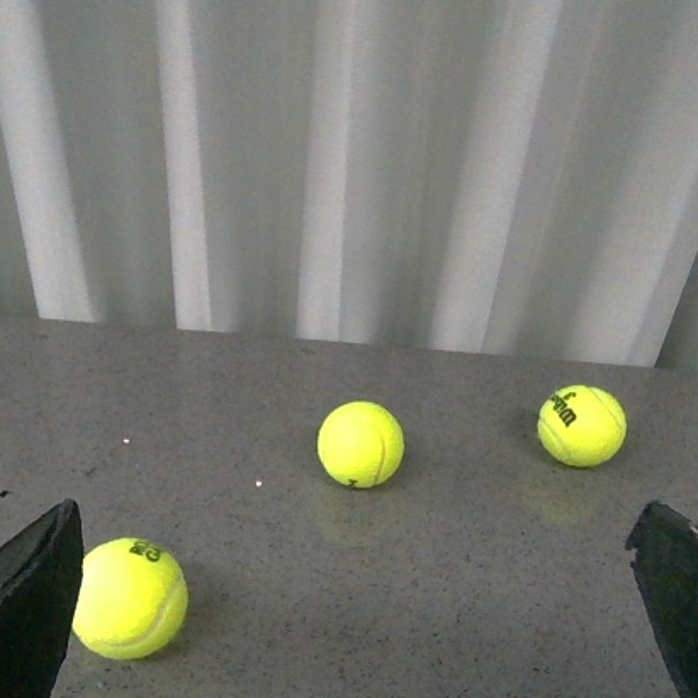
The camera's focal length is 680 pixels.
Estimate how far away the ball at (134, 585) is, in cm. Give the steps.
True size ≈ 6.4 cm
Edges: (122, 659), (143, 540)
Size in the image = √((143 − 122)² + (659 − 540)²) = 121 px
Distance = focal length × true size ÷ size in the image = 680 × 6.4 ÷ 121 = 36.0 cm
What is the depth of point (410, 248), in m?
0.688
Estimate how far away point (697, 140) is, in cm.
59.6
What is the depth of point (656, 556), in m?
0.094
